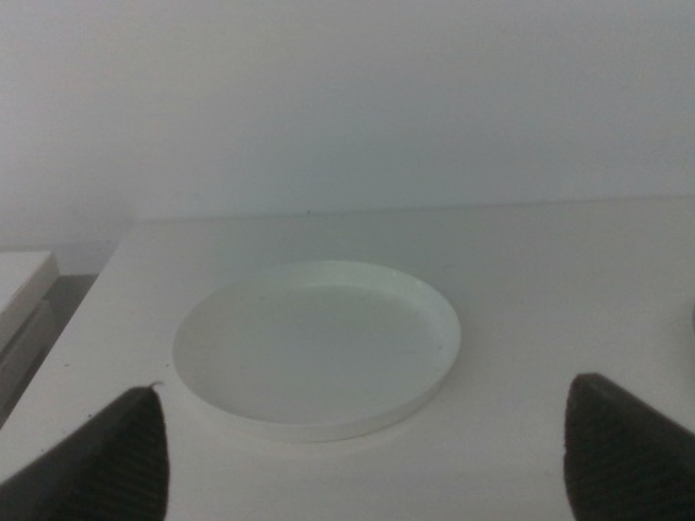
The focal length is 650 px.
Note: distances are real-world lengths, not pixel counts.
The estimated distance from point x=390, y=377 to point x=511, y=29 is 32.5 cm.
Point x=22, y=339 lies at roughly 52.6 cm from the camera.
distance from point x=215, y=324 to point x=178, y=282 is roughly 8.7 cm
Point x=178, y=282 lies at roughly 52.4 cm from the camera.
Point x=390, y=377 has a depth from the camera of 40.1 cm.
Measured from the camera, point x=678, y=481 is 8.2 cm away.
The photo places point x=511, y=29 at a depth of 55.2 cm.
